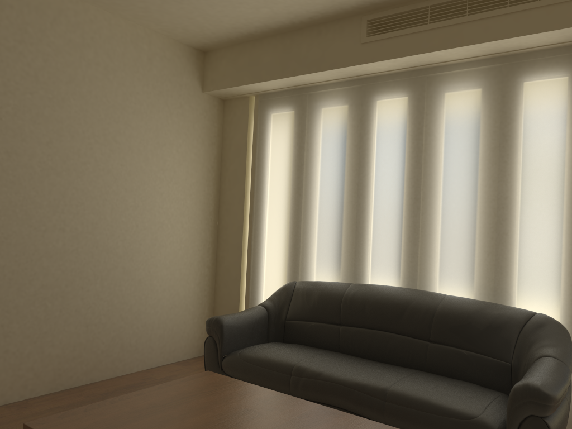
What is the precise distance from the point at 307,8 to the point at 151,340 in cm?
310

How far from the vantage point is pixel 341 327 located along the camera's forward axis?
3.64 m

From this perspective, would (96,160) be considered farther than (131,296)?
No

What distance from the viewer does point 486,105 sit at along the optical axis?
3.51 meters

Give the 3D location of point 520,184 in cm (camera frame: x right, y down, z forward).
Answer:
(159, -20, 335)

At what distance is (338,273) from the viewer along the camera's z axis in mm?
4175

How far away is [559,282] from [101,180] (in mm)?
3429

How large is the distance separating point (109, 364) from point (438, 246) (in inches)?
111

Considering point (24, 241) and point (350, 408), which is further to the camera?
point (24, 241)

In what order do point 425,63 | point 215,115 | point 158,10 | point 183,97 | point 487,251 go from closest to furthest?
1. point 487,251
2. point 425,63
3. point 158,10
4. point 183,97
5. point 215,115

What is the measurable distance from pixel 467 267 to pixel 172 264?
2.59m

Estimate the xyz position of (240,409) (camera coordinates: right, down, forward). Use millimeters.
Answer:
(-210, 900, 2283)

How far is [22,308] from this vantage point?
11.6 ft

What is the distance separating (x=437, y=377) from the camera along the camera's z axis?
299 centimetres

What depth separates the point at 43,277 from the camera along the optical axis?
3.65 meters

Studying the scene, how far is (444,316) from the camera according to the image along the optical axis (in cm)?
322

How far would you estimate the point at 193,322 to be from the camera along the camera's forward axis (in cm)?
484

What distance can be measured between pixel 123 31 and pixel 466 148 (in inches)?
115

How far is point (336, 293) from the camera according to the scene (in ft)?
12.3

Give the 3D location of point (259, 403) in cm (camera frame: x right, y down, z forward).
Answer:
(-13, 91, 238)

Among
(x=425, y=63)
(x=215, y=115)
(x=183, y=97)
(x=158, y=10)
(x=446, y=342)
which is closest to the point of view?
(x=446, y=342)

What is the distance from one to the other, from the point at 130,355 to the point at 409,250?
99.1 inches
